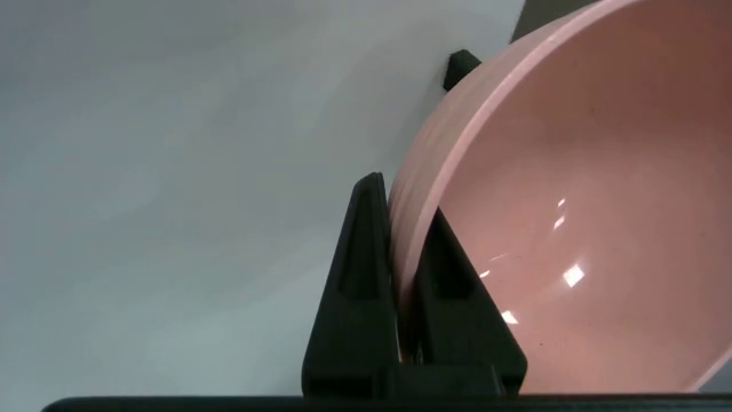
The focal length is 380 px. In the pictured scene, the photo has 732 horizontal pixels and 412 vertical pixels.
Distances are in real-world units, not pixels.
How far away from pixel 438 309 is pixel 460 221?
0.079m

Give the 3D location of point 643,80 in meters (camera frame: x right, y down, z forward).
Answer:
(0.095, -0.045, 0.128)

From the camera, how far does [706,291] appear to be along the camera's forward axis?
15.4 cm

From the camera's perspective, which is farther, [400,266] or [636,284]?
[636,284]

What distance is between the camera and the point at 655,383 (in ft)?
0.502

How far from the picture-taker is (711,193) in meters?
0.146

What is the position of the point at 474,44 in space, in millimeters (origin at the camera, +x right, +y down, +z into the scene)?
(51, -80, 177)

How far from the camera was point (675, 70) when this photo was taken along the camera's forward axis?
122 millimetres

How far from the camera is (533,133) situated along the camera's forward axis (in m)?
0.145

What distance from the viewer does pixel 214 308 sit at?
22.3 centimetres

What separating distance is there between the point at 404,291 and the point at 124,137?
0.508 ft

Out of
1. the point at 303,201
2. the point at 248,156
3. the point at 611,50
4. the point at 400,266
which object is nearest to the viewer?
the point at 400,266

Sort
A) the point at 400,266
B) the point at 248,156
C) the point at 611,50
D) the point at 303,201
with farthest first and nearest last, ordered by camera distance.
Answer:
the point at 303,201, the point at 248,156, the point at 611,50, the point at 400,266

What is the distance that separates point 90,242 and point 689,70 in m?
0.218

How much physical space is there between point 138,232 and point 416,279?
0.401ft

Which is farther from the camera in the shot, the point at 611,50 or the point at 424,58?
the point at 424,58

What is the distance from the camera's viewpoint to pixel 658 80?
4.99 inches

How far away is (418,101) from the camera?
7.27 inches

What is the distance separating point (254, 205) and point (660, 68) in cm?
16.4

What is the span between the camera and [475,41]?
17.6 centimetres

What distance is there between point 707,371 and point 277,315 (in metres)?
0.240

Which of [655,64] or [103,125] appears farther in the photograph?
[103,125]

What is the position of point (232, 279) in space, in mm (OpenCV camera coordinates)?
(-76, 38, 212)
